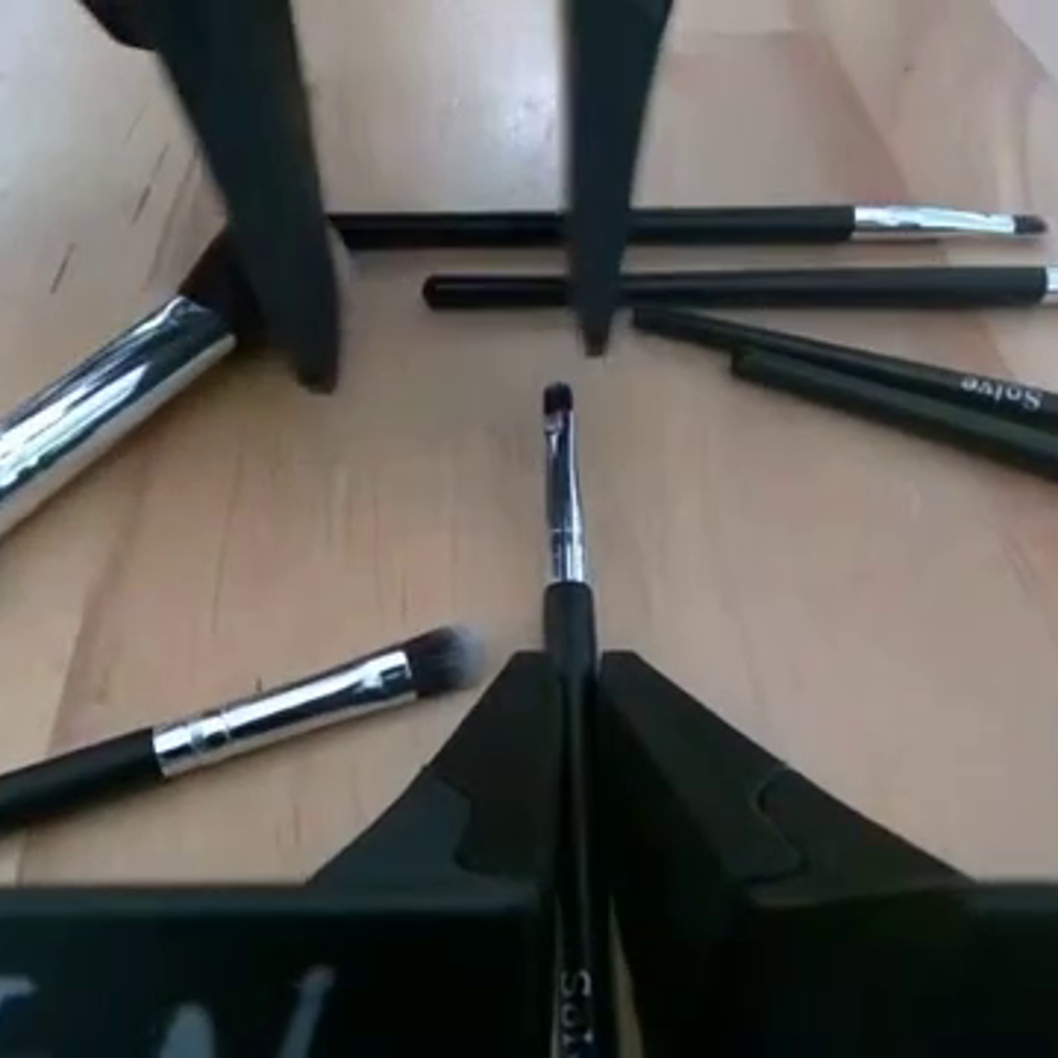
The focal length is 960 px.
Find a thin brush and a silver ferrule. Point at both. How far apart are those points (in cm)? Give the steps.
Thin brush: pixel (415, 671), depth: about 11.4 cm
Silver ferrule: pixel (24, 456), depth: about 12.9 cm
Gap across the image: about 6.1 cm
Depth gap = 12.9 - 11.4 = 1.5 cm
Straight-line distance = sqrt(gap across the image^2 + depth gap^2) = sqrt(6.1^2 + 1.5^2) = 6.3 cm
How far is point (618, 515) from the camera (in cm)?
13.2
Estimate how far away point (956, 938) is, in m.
0.04
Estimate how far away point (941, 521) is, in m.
0.13
